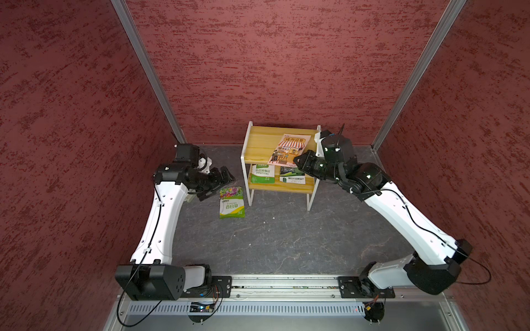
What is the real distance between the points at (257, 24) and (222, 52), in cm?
18.2
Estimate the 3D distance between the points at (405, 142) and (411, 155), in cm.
8.4
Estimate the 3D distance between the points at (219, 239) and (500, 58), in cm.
114.5
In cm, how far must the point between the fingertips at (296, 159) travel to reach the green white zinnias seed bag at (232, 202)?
44.6
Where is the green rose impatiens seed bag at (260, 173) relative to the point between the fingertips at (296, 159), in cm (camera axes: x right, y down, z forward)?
-13.1, 5.7, 20.6
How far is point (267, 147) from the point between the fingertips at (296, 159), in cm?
13.6
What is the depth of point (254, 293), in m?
0.74
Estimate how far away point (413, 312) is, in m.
0.72
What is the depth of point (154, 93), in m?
0.96
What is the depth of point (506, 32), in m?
0.58
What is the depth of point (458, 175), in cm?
72.2
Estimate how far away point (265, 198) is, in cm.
100.4
